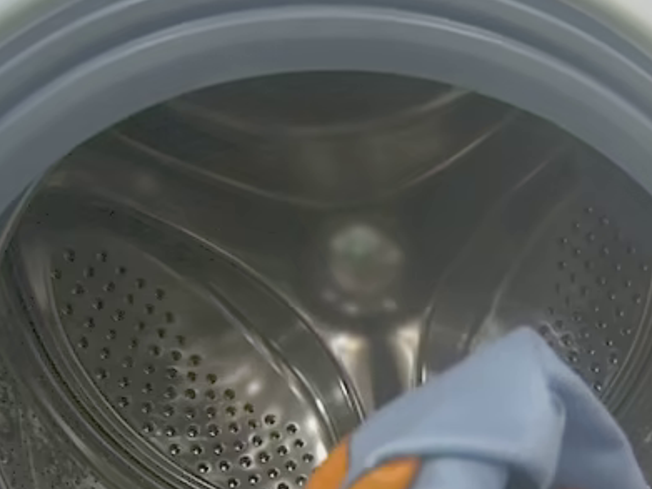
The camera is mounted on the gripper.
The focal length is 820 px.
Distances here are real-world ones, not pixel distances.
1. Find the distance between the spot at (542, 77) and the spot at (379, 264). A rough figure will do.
Approximately 36 cm
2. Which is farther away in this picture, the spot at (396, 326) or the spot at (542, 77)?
The spot at (396, 326)
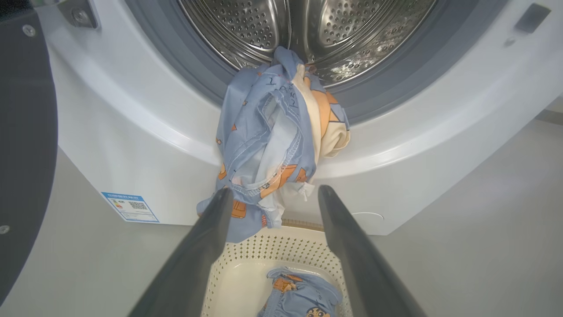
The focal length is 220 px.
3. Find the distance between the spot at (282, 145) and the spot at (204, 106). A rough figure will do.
Approximately 10 cm
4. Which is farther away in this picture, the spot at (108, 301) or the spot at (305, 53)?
The spot at (305, 53)
